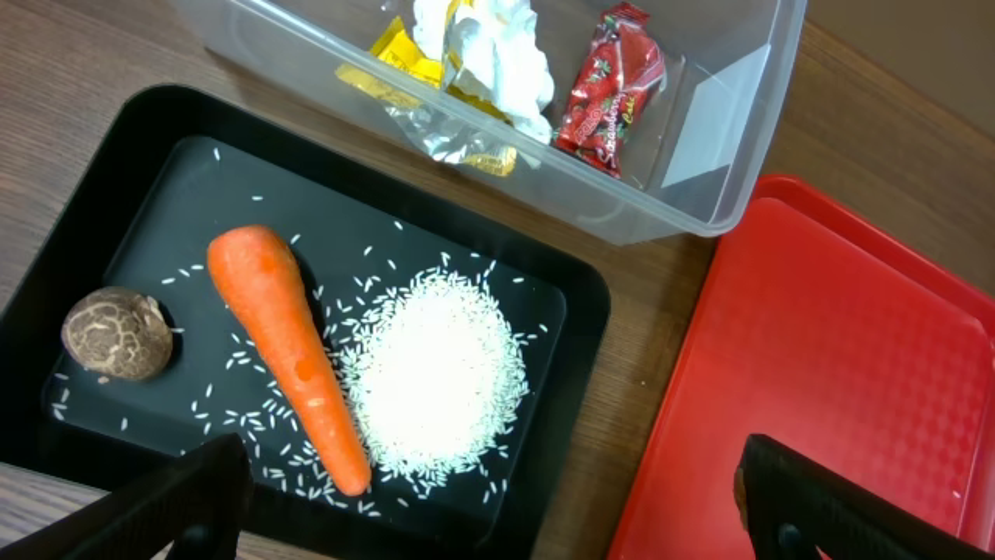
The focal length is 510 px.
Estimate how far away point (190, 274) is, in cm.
27.1
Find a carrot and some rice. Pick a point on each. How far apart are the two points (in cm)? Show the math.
Carrot: at (288, 350), depth ≈ 25.2 cm
Rice: at (436, 374), depth ≈ 29.7 cm
Difference across the image ≈ 7.1 cm
Depth difference = 29.7 − 25.2 = 4.5 cm
Straight-line distance = √(difference across the image² + depth difference²) = √(7.1² + 4.5²) = 8.4 cm
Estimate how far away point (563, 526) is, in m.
0.311
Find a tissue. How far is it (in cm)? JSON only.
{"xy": [498, 38], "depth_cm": 29.1}
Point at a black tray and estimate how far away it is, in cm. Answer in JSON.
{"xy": [94, 171], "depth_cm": 23.4}
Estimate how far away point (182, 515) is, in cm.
7.5
